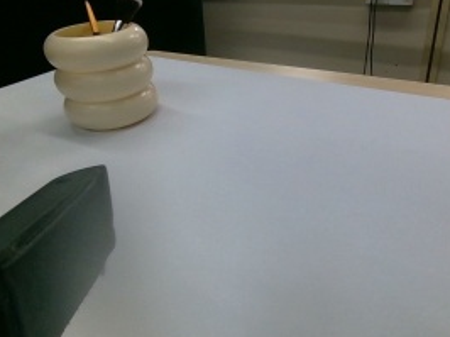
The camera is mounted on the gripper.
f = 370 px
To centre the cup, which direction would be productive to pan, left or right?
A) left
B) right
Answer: A) left
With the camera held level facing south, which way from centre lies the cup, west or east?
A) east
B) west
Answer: A) east
